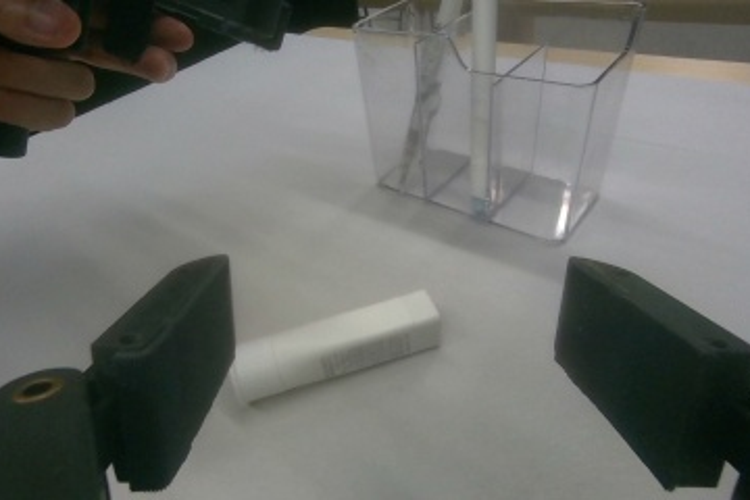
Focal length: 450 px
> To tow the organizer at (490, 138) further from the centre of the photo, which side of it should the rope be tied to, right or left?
Right.
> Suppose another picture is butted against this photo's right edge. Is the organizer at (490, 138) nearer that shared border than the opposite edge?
Yes.
